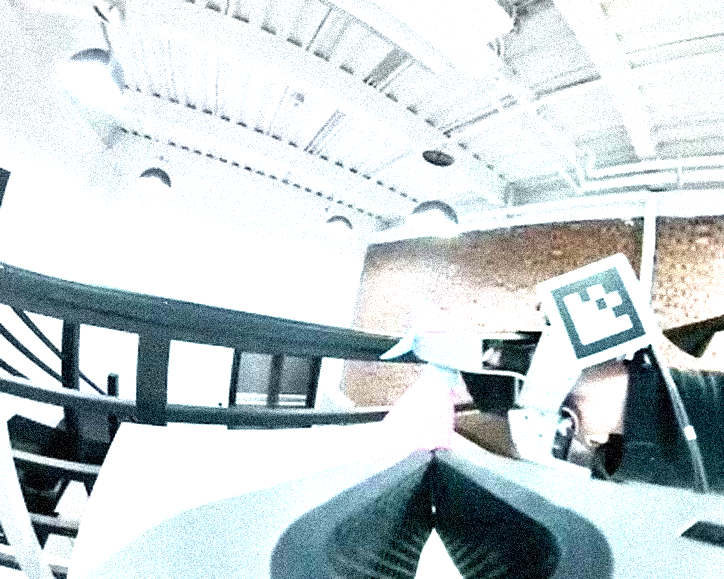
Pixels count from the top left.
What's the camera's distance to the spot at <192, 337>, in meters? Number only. 0.61
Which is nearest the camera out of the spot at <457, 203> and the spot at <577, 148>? spot at <577, 148>
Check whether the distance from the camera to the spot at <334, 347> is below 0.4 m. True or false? false
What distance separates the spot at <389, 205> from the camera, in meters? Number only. 5.47
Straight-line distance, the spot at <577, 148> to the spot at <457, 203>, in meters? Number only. 2.56
